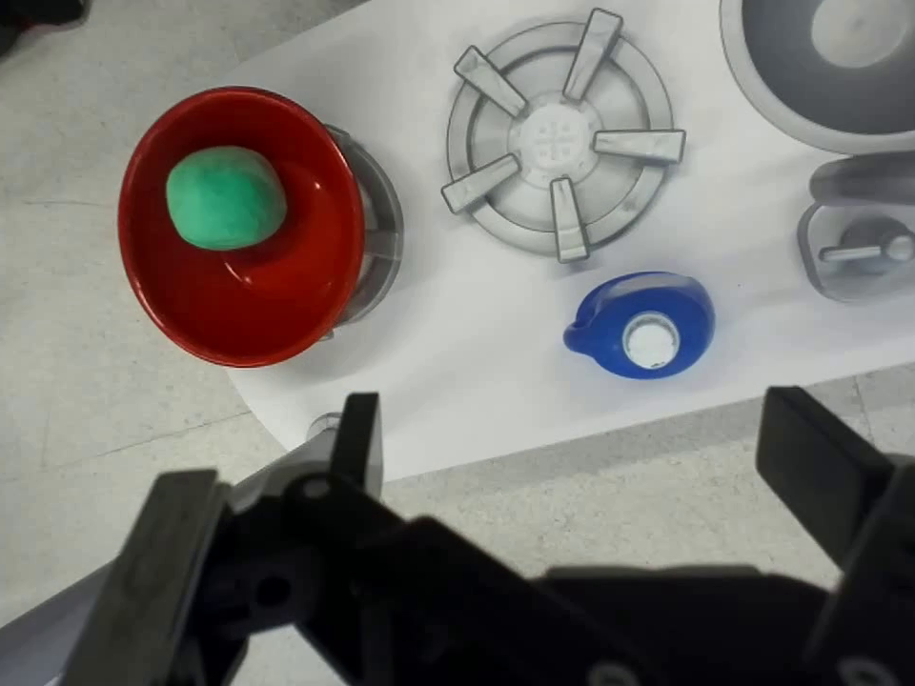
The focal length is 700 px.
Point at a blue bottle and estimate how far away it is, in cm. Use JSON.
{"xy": [640, 330], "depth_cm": 29.3}
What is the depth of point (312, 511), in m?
0.11
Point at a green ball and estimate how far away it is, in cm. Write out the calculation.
Location: (225, 196)
Endpoints: (169, 209), (281, 186)
Span in pixels = sqrt((281 - 169)^2 + (209 - 186)^2) = 114 px
Real span ≈ 6.5 cm
Distance = focal length * real span / span in pixels = 700 * 6.5 / 114 = 39.9 cm
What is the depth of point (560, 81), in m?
0.40
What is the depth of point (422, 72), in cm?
42.7
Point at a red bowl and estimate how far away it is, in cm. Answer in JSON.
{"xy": [246, 303], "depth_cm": 45.7}
